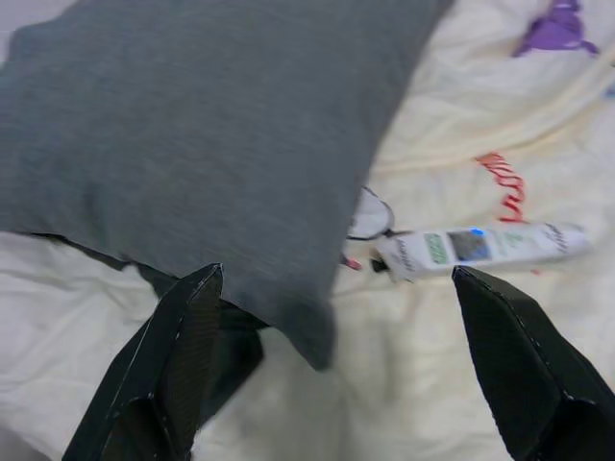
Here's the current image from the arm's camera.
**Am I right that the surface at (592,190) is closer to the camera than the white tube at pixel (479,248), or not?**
no

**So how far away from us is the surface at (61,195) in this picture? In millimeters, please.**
209 mm

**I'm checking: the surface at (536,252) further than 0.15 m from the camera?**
yes

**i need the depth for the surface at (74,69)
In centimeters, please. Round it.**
23 cm

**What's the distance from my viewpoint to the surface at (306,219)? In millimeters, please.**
196 mm

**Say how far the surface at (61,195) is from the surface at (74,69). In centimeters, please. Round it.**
8 cm

